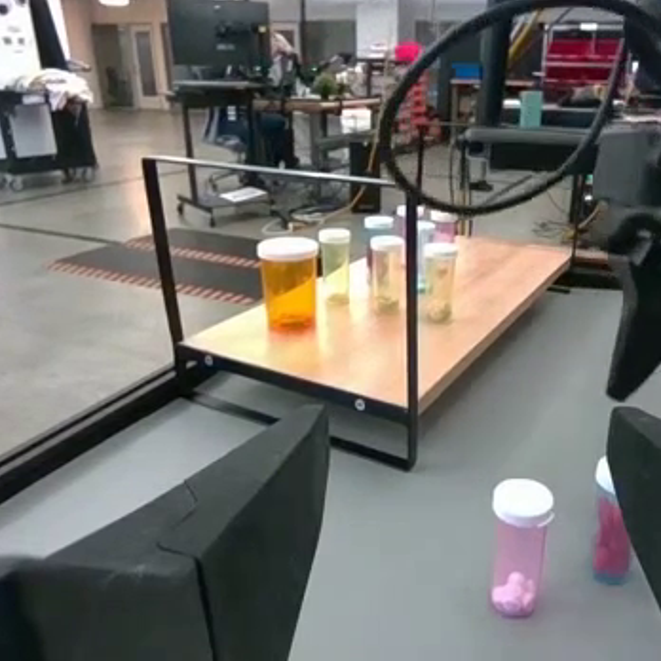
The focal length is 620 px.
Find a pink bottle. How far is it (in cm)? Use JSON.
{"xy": [521, 506], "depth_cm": 27.6}
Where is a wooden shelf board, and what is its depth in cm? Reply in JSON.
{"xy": [344, 356], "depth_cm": 44.2}
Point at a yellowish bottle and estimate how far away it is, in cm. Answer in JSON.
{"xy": [331, 236], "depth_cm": 52.3}
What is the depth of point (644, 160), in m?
0.256
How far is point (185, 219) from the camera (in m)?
3.481
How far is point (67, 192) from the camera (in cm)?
414.4
